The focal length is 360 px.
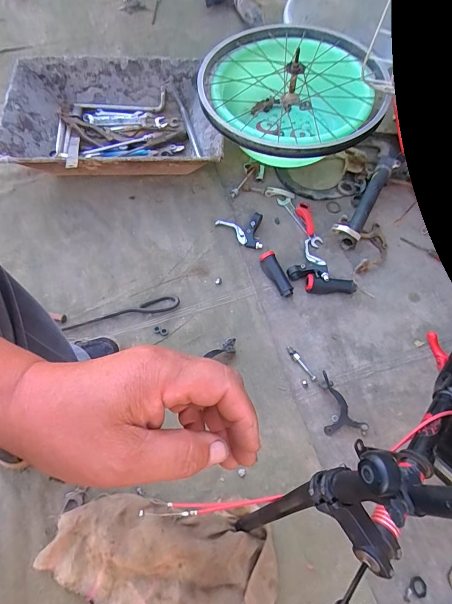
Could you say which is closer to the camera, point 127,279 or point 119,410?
point 119,410

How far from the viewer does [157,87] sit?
860 millimetres

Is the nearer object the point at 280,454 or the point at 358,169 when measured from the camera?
the point at 280,454

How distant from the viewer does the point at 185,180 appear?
2.800 ft

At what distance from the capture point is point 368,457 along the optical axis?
298 millimetres

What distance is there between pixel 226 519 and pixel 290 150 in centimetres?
66.4

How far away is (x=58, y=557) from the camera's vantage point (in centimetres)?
57.4

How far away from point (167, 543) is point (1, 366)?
0.494 meters

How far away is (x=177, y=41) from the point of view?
3.147ft

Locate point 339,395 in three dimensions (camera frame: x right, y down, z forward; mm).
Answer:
(215, 177, 683)

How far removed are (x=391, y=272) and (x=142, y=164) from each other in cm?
60.1

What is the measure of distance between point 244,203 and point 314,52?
0.348 m

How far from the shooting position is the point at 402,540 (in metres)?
0.607

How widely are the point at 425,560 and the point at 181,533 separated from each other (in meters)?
0.401

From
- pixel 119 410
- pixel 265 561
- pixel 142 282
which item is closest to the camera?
pixel 119 410

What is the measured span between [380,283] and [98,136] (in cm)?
73.9

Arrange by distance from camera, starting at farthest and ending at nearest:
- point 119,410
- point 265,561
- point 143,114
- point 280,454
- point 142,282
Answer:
1. point 143,114
2. point 142,282
3. point 280,454
4. point 265,561
5. point 119,410

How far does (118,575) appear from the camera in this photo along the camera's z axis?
567mm

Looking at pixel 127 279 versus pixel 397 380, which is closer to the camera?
pixel 397 380

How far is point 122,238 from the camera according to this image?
0.799 meters

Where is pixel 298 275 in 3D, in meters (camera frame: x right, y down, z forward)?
(0.152, -0.056, 0.753)

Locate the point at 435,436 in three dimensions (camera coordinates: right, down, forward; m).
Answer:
(0.285, 0.183, 0.491)

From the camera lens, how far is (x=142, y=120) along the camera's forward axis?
87.2 centimetres
